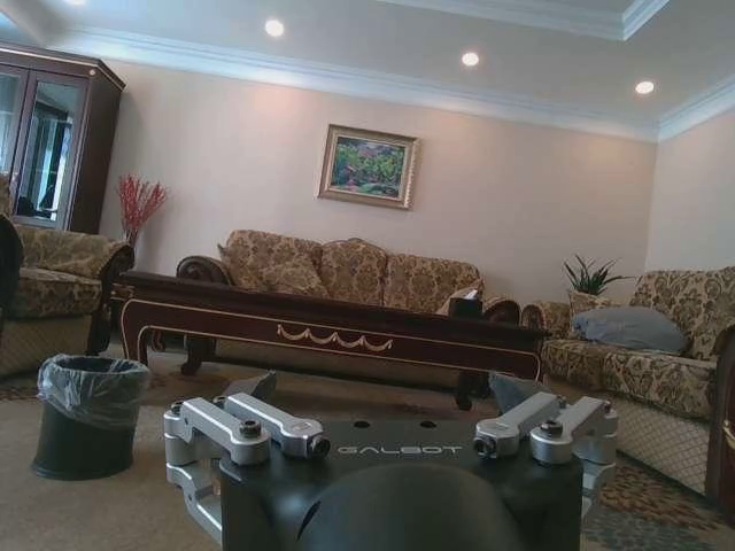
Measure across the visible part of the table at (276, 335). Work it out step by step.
Actual size ≈ 168.0 cm
Endpoints: (122, 313), (540, 374)
Size in the image = √((540 − 122)² + (374 − 313)²) = 422 px
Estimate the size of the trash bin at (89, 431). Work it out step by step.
Actual size ≈ 34.0 cm
Endpoints: (86, 479), (95, 356)
Size in the image = √((95 − 86)² + (479 − 356)²) = 123 px
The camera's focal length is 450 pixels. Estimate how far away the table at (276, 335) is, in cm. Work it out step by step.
Distance = focal length × actual size / size in the image = 450 × 168.0 / 422 = 179.1 cm
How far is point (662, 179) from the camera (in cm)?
396.9
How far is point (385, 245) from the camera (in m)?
3.924
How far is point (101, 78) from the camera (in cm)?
352.9
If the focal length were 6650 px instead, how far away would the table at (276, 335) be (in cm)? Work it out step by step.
Distance = focal length × actual size / size in the image = 6650 × 168.0 / 422 = 2647.4 cm
